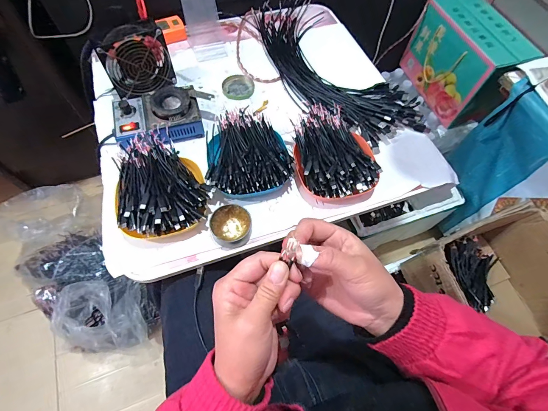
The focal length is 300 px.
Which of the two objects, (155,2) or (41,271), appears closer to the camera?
(155,2)

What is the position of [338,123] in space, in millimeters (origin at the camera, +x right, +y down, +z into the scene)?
(115, -145, 530)

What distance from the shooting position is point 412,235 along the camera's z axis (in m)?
1.026

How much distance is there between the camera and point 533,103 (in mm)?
618

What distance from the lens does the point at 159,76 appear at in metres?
0.602

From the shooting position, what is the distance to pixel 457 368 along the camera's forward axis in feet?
0.938

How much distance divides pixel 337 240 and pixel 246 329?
0.122 m

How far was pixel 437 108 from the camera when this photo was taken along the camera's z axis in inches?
39.13

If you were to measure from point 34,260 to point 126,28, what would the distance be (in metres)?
0.767

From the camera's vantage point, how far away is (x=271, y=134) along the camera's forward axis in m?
0.530

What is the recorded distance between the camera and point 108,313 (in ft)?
2.390

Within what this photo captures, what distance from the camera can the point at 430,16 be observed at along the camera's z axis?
906 millimetres

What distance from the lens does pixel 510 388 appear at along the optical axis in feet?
0.948

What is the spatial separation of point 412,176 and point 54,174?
1.094 m

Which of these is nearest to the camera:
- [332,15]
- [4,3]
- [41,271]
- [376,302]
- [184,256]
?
[376,302]

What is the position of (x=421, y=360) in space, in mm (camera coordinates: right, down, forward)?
(147, 154, 298)

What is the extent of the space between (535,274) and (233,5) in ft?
3.154

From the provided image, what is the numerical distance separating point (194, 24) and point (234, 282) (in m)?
0.629

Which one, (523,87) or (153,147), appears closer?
(153,147)

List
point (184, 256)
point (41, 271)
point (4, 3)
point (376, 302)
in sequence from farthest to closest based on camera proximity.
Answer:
1. point (41, 271)
2. point (4, 3)
3. point (184, 256)
4. point (376, 302)

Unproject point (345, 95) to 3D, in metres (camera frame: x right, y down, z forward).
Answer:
(0.144, -0.222, 0.607)

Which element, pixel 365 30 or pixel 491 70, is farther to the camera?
pixel 365 30

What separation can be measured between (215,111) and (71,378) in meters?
0.820
